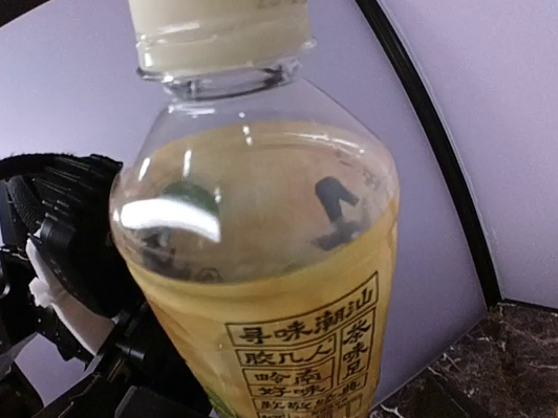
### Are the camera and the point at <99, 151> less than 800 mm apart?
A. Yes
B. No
A. Yes

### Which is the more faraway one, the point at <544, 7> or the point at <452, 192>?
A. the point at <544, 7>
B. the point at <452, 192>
B. the point at <452, 192>

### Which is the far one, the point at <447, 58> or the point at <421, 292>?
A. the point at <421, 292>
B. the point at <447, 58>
A. the point at <421, 292>

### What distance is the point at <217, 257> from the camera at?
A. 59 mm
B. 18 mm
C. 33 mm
A. 59 mm

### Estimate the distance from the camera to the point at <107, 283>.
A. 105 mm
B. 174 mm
A. 105 mm

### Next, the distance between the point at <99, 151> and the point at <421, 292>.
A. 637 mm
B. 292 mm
A. 637 mm

